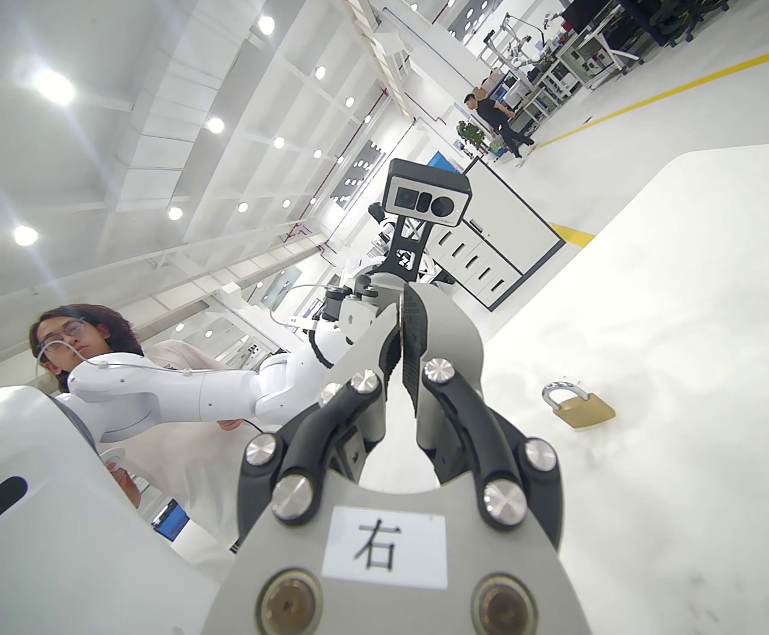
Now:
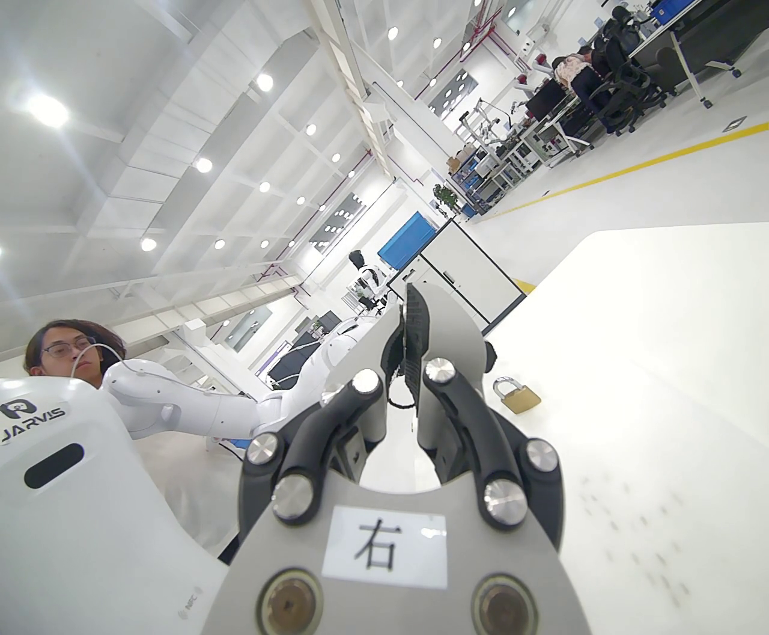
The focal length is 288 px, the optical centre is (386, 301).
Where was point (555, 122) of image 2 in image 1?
[597, 34]
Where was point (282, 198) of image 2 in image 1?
[298, 153]
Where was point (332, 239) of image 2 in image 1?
[353, 192]
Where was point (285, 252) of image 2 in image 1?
[307, 210]
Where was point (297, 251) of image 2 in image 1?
[319, 208]
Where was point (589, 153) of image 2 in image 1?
[638, 68]
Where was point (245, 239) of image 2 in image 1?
[267, 199]
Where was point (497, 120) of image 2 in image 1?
[528, 38]
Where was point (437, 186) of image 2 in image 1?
[461, 124]
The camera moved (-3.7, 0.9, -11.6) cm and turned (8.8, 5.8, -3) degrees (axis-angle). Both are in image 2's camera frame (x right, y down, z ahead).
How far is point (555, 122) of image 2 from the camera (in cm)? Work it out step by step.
Match in image 1: (597, 34)
Lens distortion: too large to triangulate
Estimated depth ≈ 366.8 cm
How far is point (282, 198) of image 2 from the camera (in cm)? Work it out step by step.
Match in image 1: (298, 153)
Lens distortion: small
With the camera's turn undone = (298, 153) rotated by (-8.8, -5.8, 3) degrees = (279, 196)
Disparity in x = 279 − 282 = -3 px, too small to triangulate
Estimated depth ≈ 515.5 cm
